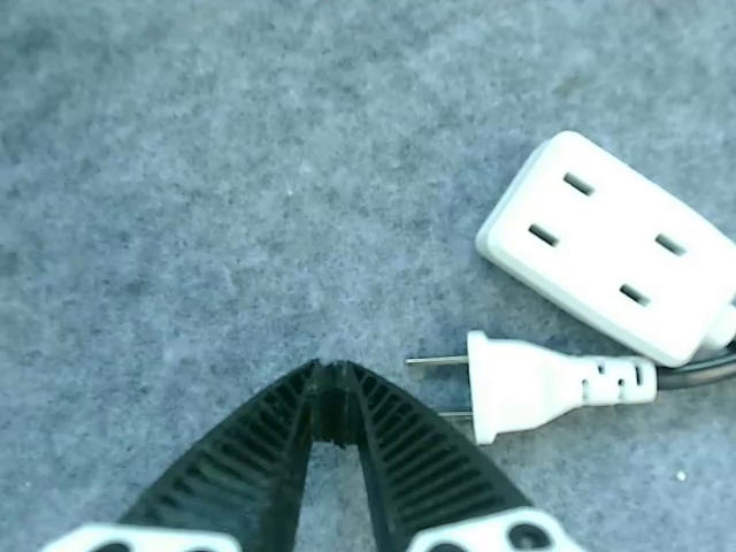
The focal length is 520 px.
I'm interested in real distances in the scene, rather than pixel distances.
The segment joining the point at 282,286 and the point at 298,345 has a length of 1.5 cm.
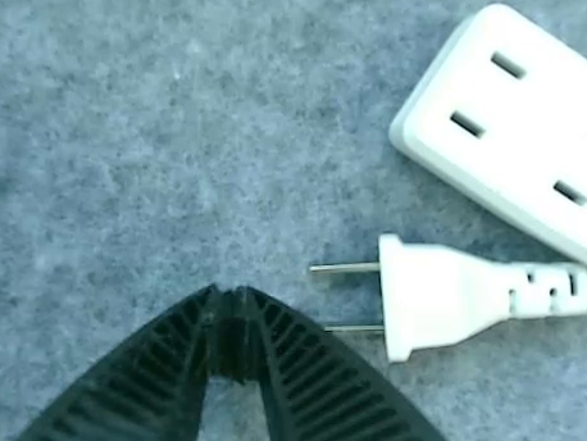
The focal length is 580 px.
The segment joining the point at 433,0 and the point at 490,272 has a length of 5.5 cm.
